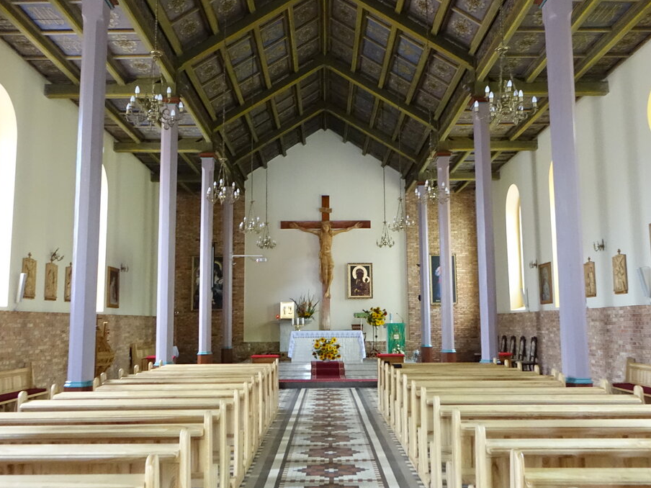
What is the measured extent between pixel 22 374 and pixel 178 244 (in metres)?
10.1

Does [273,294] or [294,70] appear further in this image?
[273,294]

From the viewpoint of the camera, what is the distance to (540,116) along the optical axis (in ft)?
45.6

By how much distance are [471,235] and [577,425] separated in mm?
16648

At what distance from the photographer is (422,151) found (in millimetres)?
17114

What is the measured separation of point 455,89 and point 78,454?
11285 mm

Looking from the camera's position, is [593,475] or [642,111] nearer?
[593,475]

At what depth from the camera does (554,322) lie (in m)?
14.8

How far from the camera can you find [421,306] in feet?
59.3

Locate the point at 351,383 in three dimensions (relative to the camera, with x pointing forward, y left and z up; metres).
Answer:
(14.34, -0.55, -2.98)

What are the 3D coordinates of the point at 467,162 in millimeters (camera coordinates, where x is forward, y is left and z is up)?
(17623, -3773, 2172)

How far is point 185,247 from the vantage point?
20182mm

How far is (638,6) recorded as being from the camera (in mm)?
9036

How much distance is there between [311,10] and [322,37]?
4.30ft

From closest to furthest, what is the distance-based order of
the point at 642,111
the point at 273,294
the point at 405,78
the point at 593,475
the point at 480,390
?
the point at 593,475, the point at 480,390, the point at 642,111, the point at 405,78, the point at 273,294

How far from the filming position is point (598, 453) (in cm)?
325

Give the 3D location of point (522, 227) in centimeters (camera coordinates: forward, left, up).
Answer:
(1696, -502, 43)

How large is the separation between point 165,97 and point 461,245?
1195 centimetres

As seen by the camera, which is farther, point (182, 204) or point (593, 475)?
point (182, 204)

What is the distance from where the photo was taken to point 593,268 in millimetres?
12436

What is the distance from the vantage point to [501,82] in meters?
6.82

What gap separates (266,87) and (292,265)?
6.56 metres

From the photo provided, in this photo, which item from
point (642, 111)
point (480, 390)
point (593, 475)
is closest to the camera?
point (593, 475)
